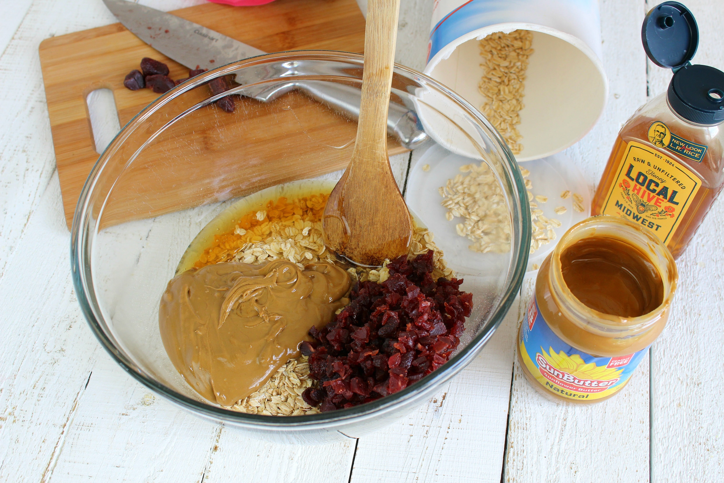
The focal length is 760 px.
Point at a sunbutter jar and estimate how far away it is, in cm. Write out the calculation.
Pixel: (587, 332)
Endpoints: (549, 398), (639, 226)
Size in pixels = sqrt((639 - 549)^2 + (398 - 226)^2) = 194 px
Physical size: about 10.4 cm
Distance from the camera = focal length * physical size / size in pixels = 760 * 10.4 / 194 = 40.7 cm
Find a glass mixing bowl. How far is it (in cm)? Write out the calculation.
Pixel: (263, 156)
Endpoints: (74, 239), (520, 174)
Size in pixels = sqrt((520 - 74)^2 + (239 - 174)^2) = 451 px
Physical size: about 28.0 cm
Distance from the camera = focal length * physical size / size in pixels = 760 * 28.0 / 451 = 47.2 cm
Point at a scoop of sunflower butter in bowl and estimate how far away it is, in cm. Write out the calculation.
Pixel: (244, 321)
Endpoints: (168, 354), (348, 276)
Size in pixels = sqrt((348 - 168)^2 + (354 - 276)^2) = 196 px
Physical size: about 11.0 cm
Distance from the camera = focal length * physical size / size in pixels = 760 * 11.0 / 196 = 42.7 cm
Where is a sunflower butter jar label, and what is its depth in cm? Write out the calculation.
Pixel: (570, 362)
Endpoints: (520, 339), (623, 387)
Size in pixels = sqrt((623 - 520)^2 + (387 - 339)^2) = 114 px
Physical size: about 6.1 cm
Distance from the camera = focal length * physical size / size in pixels = 760 * 6.1 / 114 = 40.7 cm
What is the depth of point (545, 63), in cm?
53.0
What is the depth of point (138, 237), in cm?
47.1
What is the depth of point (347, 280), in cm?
44.8
